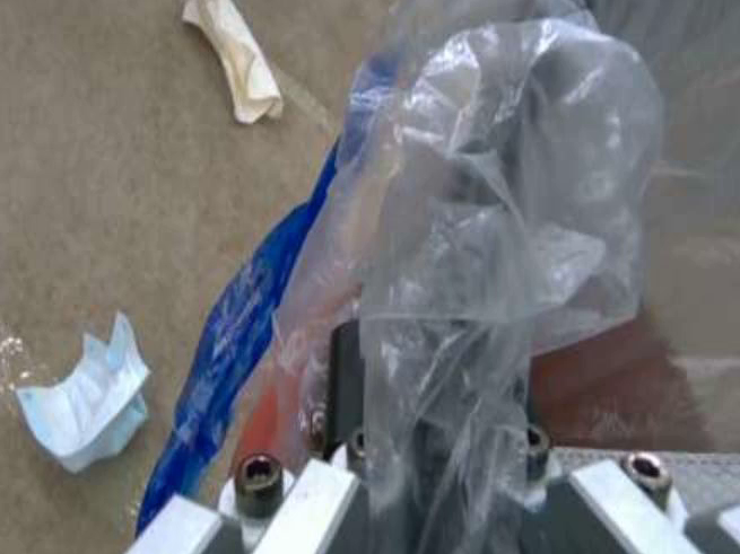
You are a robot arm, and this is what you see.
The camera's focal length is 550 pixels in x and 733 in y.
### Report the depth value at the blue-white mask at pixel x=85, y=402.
roughly 46.9cm

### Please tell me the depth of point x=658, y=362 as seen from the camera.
roughly 22.4cm

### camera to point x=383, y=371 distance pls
roughly 9.8cm

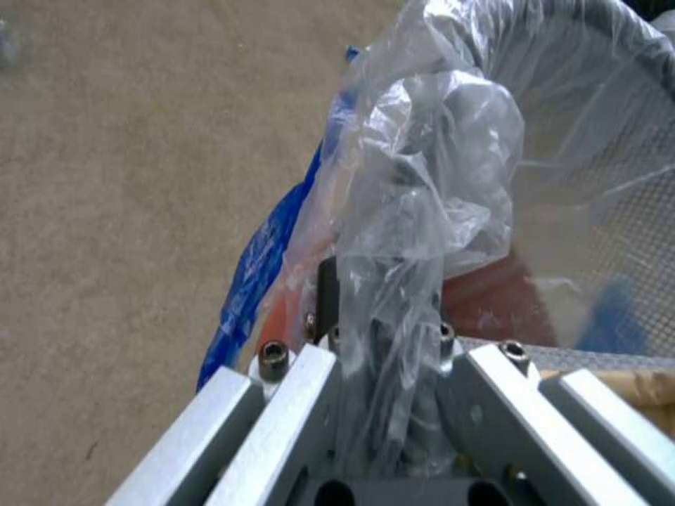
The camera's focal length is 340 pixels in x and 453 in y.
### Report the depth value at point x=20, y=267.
roughly 41.7cm

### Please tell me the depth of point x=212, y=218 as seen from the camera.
roughly 57.0cm

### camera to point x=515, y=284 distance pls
roughly 21.2cm

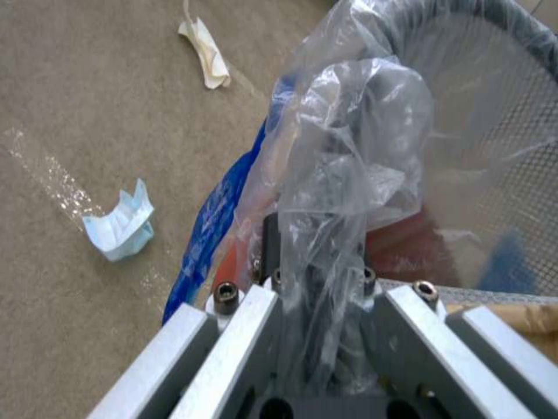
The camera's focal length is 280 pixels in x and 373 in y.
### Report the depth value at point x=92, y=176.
roughly 49.5cm

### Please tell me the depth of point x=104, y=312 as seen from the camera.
roughly 39.8cm

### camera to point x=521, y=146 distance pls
roughly 16.9cm

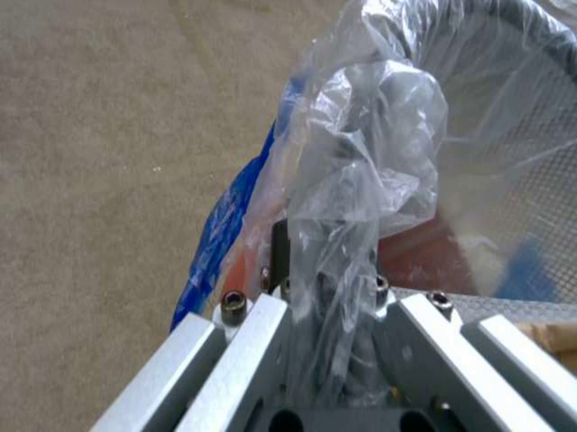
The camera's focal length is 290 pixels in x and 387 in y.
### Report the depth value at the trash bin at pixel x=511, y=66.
roughly 15.0cm

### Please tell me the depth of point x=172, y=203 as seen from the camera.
roughly 52.3cm

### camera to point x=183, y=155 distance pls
roughly 59.1cm

